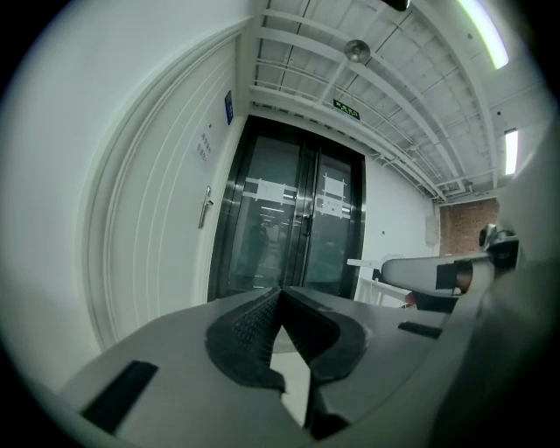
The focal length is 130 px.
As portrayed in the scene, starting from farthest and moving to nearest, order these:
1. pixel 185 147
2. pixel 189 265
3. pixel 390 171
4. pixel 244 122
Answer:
pixel 390 171 > pixel 244 122 > pixel 189 265 > pixel 185 147

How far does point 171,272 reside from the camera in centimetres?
56.6

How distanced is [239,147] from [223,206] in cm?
74.1

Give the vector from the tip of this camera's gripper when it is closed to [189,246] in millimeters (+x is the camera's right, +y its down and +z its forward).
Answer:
(-617, 100, 674)

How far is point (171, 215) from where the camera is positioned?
0.535 metres

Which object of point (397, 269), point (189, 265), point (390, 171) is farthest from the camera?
point (390, 171)

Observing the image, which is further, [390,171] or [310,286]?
[390,171]

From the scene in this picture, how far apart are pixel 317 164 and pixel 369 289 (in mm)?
1872

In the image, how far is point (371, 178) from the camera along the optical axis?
1793mm

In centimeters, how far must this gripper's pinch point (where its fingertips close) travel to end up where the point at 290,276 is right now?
152.9

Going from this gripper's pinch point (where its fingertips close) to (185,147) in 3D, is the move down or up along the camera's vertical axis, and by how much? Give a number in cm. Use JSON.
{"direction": "up", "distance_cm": 41.8}

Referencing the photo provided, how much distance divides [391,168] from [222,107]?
282.4 centimetres

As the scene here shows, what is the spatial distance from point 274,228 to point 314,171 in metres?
0.952

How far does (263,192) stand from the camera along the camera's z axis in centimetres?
153.0

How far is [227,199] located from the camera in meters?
1.369

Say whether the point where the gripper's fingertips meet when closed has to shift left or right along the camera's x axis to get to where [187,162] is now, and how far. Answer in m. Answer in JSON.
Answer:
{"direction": "left", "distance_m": 0.482}

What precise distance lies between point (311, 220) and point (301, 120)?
1463mm

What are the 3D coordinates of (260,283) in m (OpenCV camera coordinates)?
(-0.225, 0.691, 1.444)

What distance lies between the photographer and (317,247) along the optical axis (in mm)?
1616

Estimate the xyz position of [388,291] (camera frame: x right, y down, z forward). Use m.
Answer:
(1.264, 0.793, 1.172)

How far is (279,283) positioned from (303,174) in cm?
140.1

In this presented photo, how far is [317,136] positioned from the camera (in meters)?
1.654

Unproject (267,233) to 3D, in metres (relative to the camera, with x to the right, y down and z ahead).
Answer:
(-0.143, 0.111, 1.502)

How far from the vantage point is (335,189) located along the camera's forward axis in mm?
1752

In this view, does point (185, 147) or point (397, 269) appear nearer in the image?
point (397, 269)

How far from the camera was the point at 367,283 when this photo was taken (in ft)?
4.996

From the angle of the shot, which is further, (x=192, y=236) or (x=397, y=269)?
(x=192, y=236)
